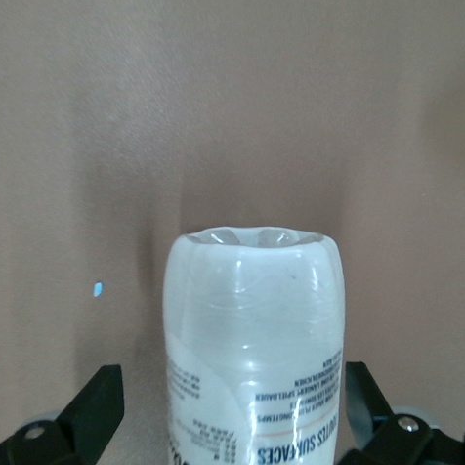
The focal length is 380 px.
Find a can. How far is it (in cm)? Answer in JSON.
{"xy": [255, 329], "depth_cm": 12.9}
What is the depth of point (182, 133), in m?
0.18
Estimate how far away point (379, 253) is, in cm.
20.6
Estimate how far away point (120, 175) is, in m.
0.18
